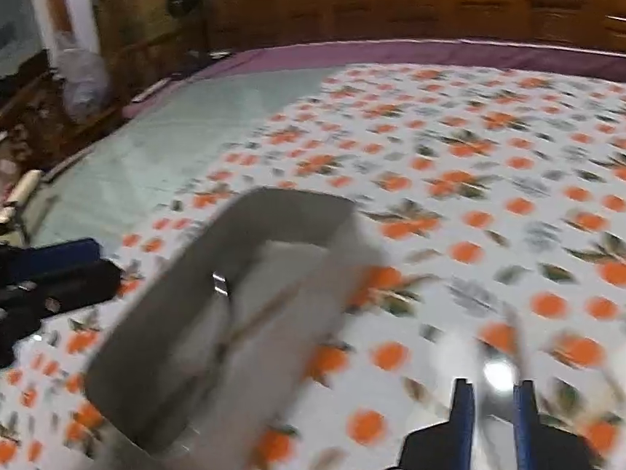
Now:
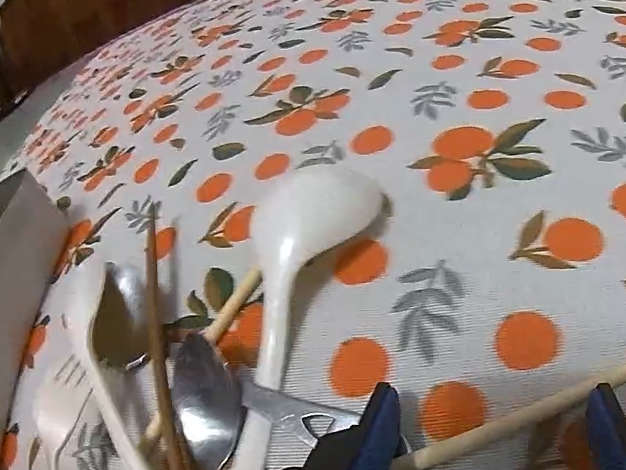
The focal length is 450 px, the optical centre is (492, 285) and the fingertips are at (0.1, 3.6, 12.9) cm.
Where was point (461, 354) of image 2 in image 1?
out of view
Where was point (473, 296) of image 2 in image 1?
out of view
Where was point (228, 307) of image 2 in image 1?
[582, 419]
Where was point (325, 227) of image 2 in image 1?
out of view
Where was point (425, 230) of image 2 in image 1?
out of view
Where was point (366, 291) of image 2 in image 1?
out of view
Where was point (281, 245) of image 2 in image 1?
out of view
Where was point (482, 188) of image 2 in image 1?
out of view
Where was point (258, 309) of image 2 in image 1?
[609, 428]
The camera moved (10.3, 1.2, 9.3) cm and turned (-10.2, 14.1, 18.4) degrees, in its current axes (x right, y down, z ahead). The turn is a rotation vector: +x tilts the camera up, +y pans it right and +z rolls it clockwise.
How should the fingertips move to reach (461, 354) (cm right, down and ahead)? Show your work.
Same point in image 1: out of view, so can't triangulate
Depth ≈ 14.0 cm
Right of the camera = (x - centre x) · depth / focal length = (461 - 492) · 14.0 / 450 = -1.0 cm
Down from the camera = (y - centre y) · depth / focal length = (354 - 285) · 14.0 / 450 = 2.1 cm
Offset = (right, down, depth) - fingertips = (-1.0, 2.1, 14.0) - (0.1, 3.6, 12.9) = (-1.1, -1.5, 1.1) cm
Between the fingers? maybe
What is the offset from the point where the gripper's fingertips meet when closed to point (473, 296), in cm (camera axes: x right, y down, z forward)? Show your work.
Same point in image 1: out of view, so can't triangulate
Depth ≈ 15.1 cm
Right of the camera = (x - centre x) · depth / focal length = (473 - 492) · 15.1 / 450 = -0.6 cm
Down from the camera = (y - centre y) · depth / focal length = (296 - 285) · 15.1 / 450 = 0.4 cm
Offset = (right, down, depth) - fingertips = (-0.6, 0.4, 15.1) - (0.1, 3.6, 12.9) = (-0.7, -3.2, 2.2) cm
Between the fingers? no
